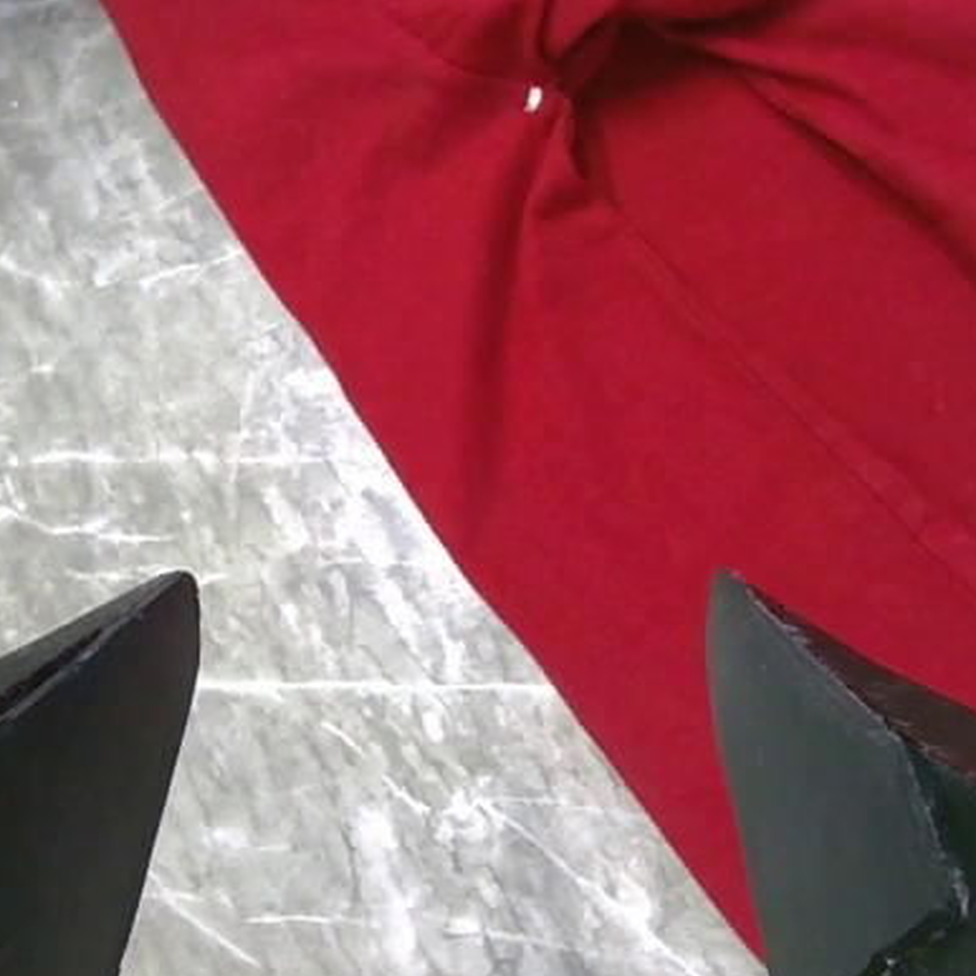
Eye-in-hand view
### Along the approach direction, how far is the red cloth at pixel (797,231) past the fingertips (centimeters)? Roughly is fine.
about 17 cm

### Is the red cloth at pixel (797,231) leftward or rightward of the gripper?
right

